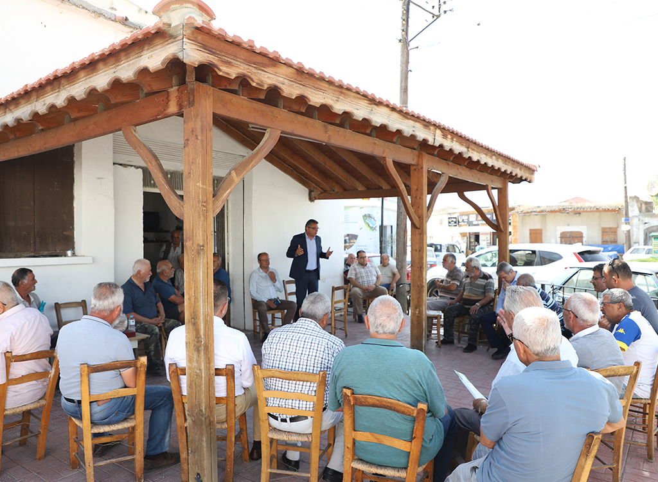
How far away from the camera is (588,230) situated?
27.3m

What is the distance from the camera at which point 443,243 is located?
69.6ft

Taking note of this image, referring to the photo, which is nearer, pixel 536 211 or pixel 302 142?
pixel 302 142

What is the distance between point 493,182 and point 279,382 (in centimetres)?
567

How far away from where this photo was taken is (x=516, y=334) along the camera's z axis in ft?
6.70

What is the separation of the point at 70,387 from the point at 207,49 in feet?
7.22

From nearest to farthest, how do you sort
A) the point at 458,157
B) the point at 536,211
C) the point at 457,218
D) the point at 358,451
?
the point at 358,451 < the point at 458,157 < the point at 536,211 < the point at 457,218

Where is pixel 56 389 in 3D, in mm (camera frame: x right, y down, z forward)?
(-2748, 1502, 4547)

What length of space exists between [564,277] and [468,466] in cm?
657

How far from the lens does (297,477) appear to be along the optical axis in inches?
113

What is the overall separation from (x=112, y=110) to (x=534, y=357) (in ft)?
10.4

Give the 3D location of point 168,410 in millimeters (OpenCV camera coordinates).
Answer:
(-1087, 1143, 3041)

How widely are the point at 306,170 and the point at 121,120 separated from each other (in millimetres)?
4678

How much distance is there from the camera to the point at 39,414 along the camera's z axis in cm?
397

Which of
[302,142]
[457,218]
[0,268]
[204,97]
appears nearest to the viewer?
[204,97]

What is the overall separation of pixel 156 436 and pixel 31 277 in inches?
98.5

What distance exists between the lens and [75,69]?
2887 millimetres

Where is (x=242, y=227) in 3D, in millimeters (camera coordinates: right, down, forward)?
(-1402, -214, 7305)

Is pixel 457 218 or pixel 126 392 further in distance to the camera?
pixel 457 218

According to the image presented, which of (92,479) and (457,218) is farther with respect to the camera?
(457,218)

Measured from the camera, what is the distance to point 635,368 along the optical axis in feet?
8.64

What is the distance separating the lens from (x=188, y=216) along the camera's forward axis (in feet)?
8.99

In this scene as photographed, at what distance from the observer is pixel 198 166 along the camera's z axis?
272 cm
